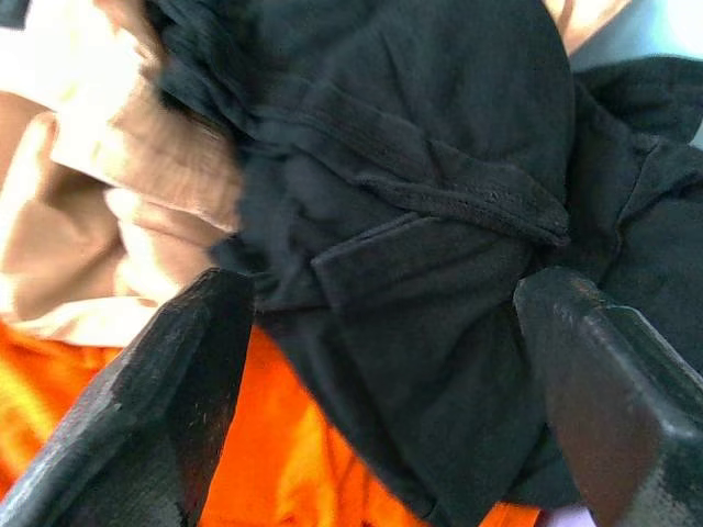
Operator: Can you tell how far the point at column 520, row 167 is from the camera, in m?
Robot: 0.167
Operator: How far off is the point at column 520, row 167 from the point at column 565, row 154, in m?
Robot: 0.027
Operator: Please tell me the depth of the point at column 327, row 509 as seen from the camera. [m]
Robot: 0.162
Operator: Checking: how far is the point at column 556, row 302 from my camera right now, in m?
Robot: 0.083
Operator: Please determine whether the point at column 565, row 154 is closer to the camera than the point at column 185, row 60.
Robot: nope
